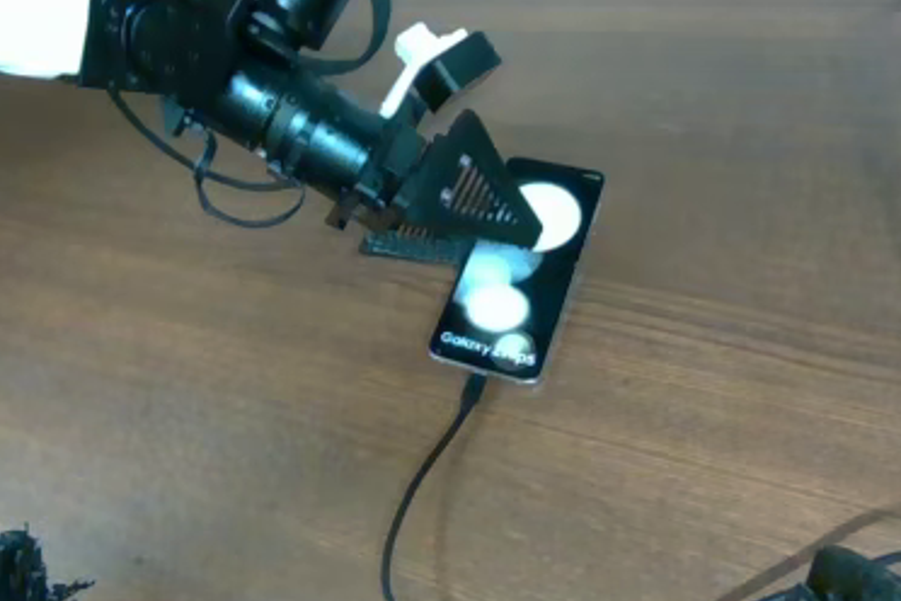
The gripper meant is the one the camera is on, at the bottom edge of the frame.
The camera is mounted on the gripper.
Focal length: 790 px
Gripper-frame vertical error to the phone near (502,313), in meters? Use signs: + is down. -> 0.14
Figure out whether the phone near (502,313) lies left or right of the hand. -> right
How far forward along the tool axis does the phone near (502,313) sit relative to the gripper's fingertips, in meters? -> 0.37
